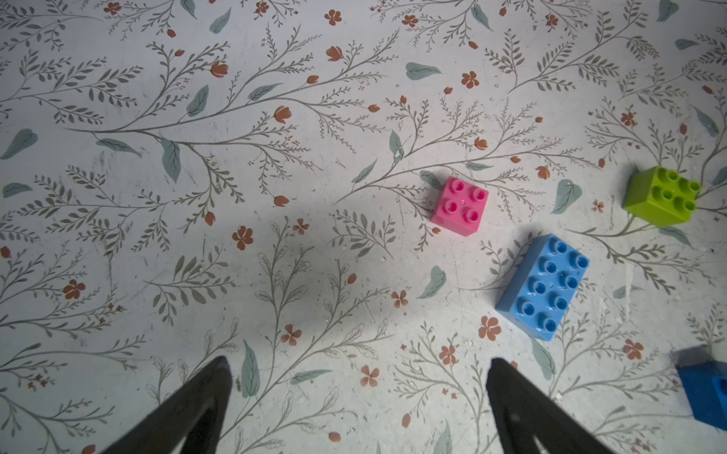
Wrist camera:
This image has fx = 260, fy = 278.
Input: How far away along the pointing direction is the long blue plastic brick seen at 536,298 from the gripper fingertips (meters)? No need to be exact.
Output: The long blue plastic brick seen at 536,298 is 0.07 m ahead.
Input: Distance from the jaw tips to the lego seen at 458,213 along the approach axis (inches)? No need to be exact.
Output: Approx. 4 in.
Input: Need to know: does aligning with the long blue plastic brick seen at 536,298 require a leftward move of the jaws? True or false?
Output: False.
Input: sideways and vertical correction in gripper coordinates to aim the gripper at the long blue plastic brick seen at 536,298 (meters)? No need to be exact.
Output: In the end effector's frame, pointing the fingers straight at the long blue plastic brick seen at 536,298 calls for a shift of 0.12 m to the right and 0.03 m down.
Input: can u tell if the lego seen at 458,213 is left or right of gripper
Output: Confirmed: right.
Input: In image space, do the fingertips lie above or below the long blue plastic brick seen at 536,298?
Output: The fingertips appear below the long blue plastic brick seen at 536,298 in the 2D image.
